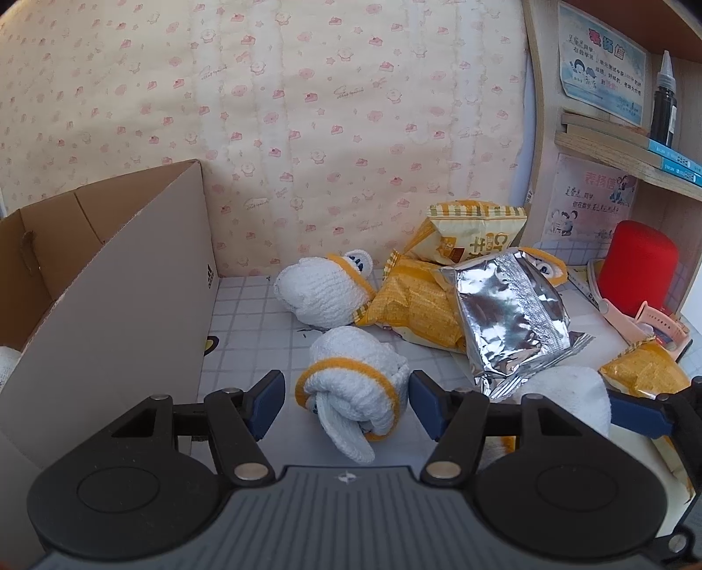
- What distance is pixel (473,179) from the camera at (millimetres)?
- 270mm
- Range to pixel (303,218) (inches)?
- 11.1in
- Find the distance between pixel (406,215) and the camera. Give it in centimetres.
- 28.9cm
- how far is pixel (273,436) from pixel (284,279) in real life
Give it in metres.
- 0.109m
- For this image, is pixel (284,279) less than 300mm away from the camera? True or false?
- True
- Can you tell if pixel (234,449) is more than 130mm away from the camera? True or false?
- False
